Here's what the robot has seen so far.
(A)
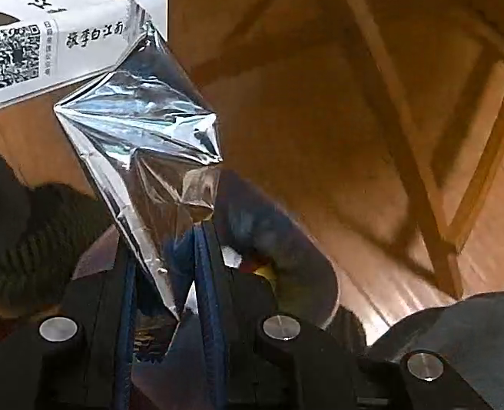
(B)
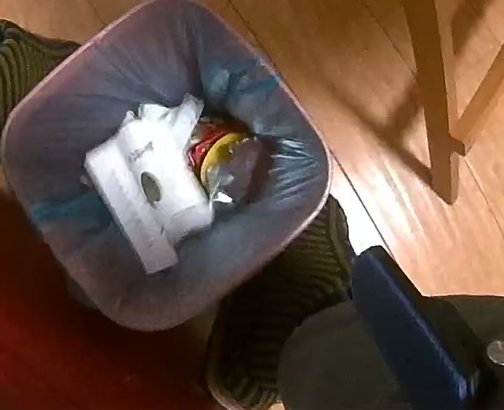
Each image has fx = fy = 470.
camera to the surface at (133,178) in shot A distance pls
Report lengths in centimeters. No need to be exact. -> Approx. 10 cm
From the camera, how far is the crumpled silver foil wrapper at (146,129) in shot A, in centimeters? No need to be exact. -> Approx. 11 cm
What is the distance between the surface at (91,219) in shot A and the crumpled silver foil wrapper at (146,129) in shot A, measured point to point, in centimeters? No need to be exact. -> Approx. 56 cm
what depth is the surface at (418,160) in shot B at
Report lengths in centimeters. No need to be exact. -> Approx. 69 cm
